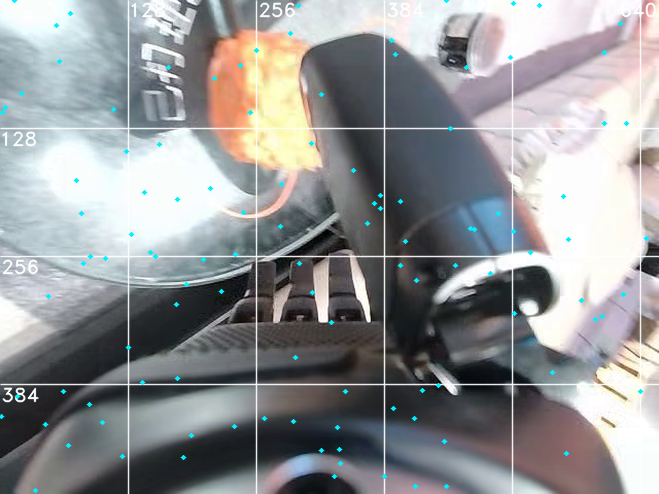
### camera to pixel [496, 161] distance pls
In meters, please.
0.063 m

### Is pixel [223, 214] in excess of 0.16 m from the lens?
yes

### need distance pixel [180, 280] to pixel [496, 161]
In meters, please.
0.305 m

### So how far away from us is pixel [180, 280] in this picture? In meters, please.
0.302 m

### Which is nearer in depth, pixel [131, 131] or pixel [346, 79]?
pixel [346, 79]

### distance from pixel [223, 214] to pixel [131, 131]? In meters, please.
0.104 m

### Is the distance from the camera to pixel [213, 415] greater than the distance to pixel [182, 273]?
no

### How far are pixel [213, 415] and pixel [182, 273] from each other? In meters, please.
0.285 m

